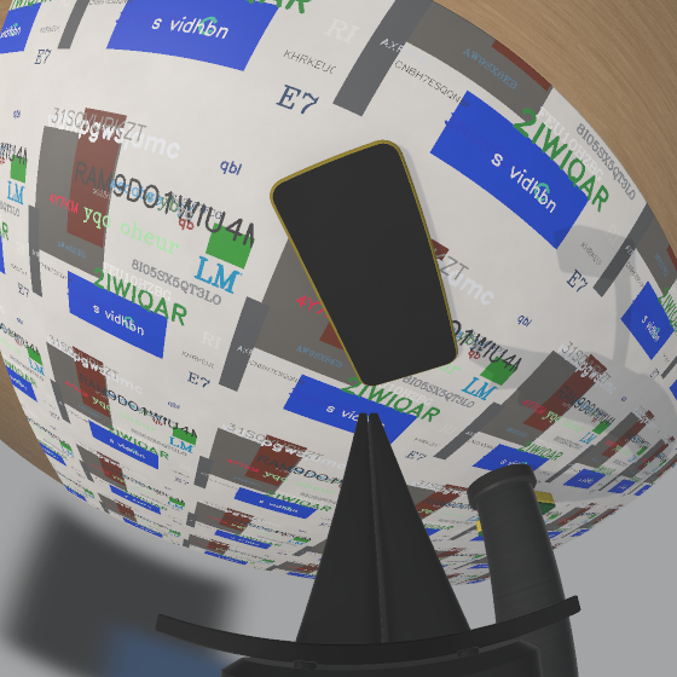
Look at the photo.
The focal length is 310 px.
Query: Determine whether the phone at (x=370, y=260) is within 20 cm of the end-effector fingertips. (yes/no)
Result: Yes
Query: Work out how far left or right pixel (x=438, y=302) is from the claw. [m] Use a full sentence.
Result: The arm's lateral step to align the jaws with pixel (x=438, y=302) is 0.048 m to the right.
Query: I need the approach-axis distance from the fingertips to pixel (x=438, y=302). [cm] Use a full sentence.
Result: The axial distance from the jaws to pixel (x=438, y=302) is 8.1 cm.
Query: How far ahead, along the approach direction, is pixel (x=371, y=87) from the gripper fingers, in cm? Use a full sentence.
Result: The approach depth from the fingertips to pixel (x=371, y=87) is about 8.9 cm.
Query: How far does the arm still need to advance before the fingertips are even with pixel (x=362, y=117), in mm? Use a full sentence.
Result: The forward offset of pixel (x=362, y=117) from the gripper's fingertips along the tool axis is 90 mm.
